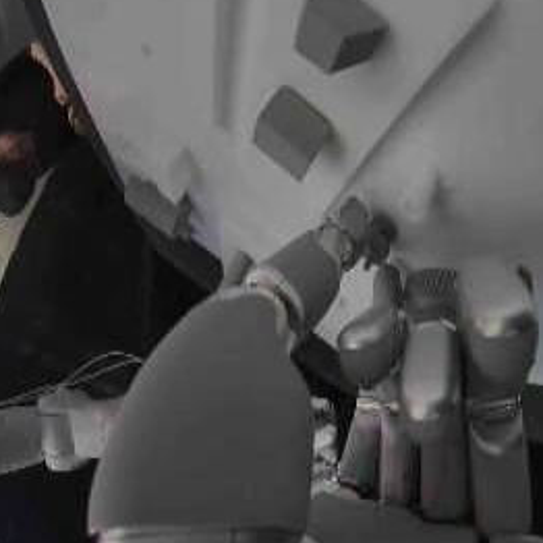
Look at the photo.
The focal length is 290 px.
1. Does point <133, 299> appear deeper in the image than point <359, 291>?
yes
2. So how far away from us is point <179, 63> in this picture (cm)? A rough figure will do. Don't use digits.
eleven centimetres
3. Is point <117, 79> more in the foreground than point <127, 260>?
yes
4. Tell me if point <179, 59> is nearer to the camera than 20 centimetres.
yes
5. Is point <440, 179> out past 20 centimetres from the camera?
no
